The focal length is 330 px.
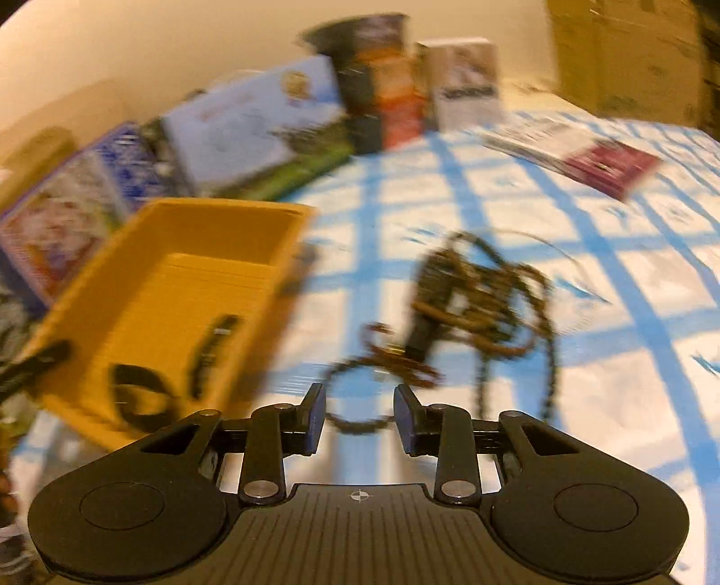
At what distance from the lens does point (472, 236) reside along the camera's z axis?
305 millimetres

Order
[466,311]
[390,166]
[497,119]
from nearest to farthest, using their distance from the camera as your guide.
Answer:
[466,311] < [390,166] < [497,119]

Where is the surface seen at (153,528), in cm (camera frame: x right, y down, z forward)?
(-3.4, 3.6, 4.0)

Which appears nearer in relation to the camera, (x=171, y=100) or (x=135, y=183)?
(x=135, y=183)

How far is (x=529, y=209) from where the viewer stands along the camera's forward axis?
0.32 m

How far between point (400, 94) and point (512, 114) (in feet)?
0.96

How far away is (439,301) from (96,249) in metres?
0.40

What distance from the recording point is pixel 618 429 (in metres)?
0.15

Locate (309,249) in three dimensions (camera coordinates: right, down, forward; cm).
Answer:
(-5.4, -6.7, 35.9)

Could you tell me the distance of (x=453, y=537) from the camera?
44mm

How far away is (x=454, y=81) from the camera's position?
1.598 feet

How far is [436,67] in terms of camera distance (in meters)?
0.47

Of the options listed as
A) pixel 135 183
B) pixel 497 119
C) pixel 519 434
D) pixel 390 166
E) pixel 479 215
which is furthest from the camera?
pixel 497 119

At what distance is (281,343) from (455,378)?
13.8 centimetres

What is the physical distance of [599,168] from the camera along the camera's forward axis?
32.7cm

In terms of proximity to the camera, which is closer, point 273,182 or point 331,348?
point 331,348

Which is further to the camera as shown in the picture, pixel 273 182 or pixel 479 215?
pixel 273 182

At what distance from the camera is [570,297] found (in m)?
0.23

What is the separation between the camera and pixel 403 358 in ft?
0.73

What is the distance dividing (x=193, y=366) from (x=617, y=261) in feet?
1.21

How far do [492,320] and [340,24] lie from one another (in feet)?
1.61

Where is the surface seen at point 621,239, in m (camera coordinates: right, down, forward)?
(0.262, -0.072, 0.255)

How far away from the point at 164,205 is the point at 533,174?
464 millimetres
